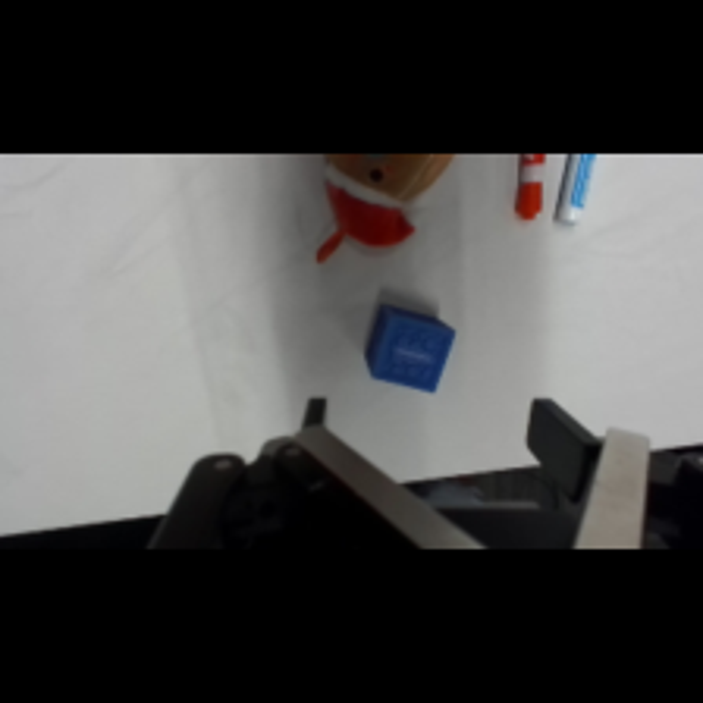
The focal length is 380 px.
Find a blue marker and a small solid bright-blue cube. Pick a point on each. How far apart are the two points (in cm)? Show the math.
Blue marker: pixel (575, 202), depth ≈ 30.9 cm
Small solid bright-blue cube: pixel (412, 349), depth ≈ 30.0 cm
Offset in the image plane ≈ 18.0 cm
Depth offset = 30.9 − 30.0 = 0.9 cm
Straight-line distance = √(offset in the image plane² + depth offset²) = √(18.0² + 0.9²) = 18.0 cm
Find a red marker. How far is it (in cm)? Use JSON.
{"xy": [528, 205], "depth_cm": 31.0}
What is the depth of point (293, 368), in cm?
35.2
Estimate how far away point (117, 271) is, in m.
0.320
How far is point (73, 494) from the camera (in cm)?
37.5
